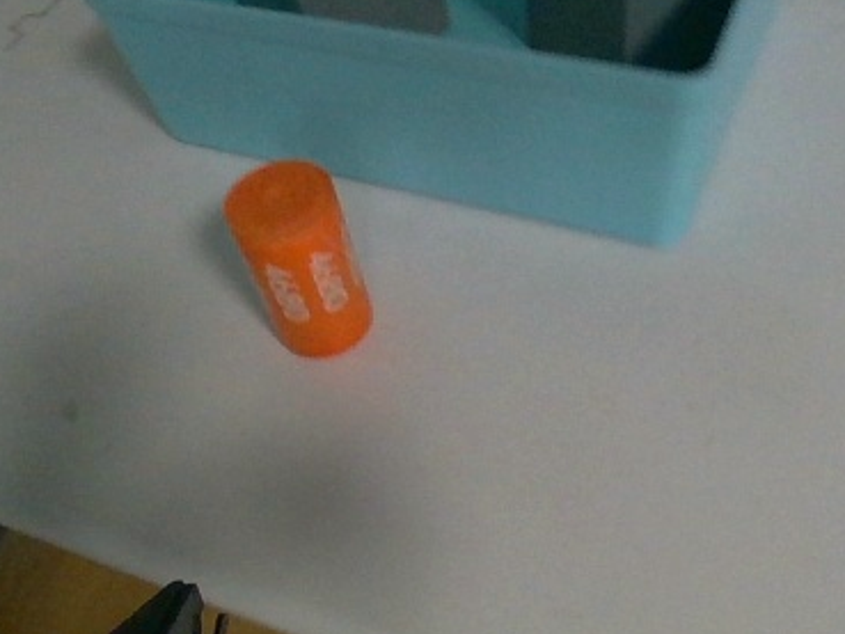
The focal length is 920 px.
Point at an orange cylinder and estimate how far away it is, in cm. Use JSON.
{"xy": [285, 214], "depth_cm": 36.2}
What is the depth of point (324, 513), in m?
0.374
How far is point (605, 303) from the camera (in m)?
0.421
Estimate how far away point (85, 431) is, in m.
0.413
